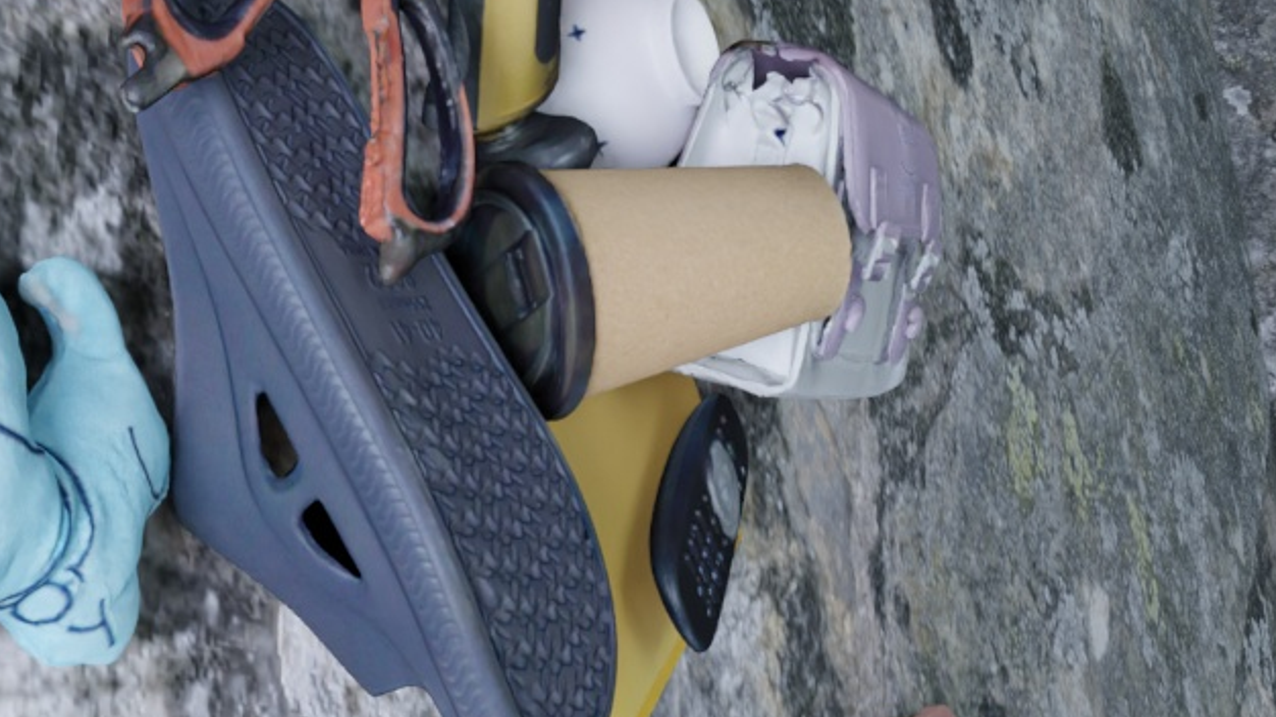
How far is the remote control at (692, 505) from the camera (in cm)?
77.2
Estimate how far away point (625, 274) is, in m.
0.63
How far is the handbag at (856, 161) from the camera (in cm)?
83.1
